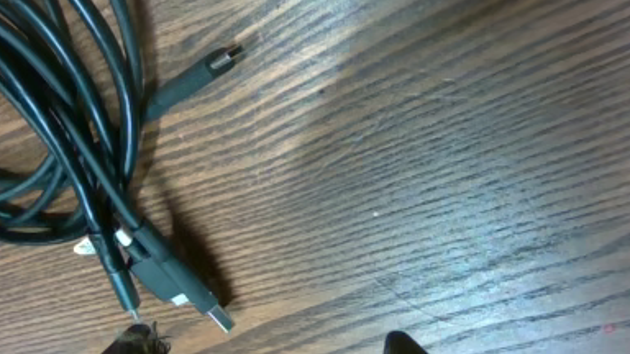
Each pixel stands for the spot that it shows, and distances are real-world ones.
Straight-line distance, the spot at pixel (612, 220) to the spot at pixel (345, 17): 88 mm.
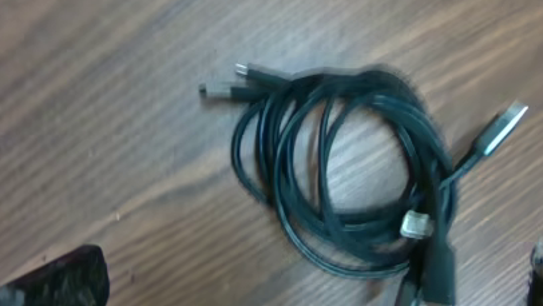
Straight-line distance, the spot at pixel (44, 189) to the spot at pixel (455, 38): 238 mm.
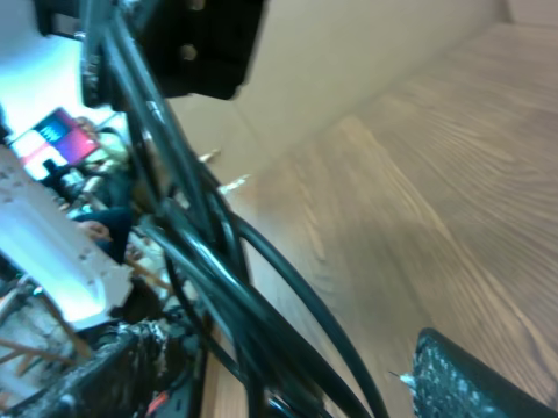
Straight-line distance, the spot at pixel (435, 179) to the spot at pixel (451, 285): 197 mm.
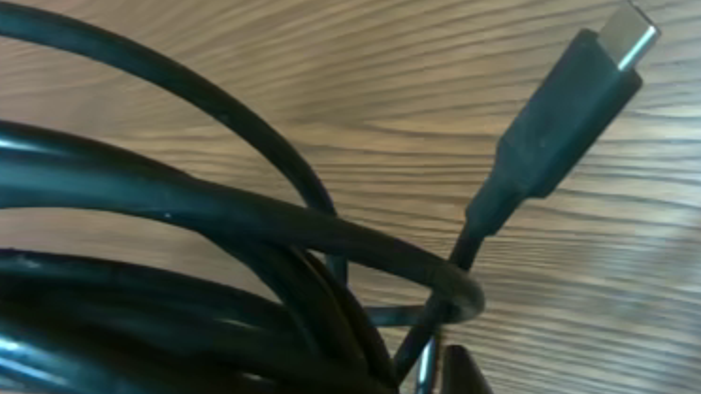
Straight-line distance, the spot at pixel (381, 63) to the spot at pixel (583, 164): 123 mm.
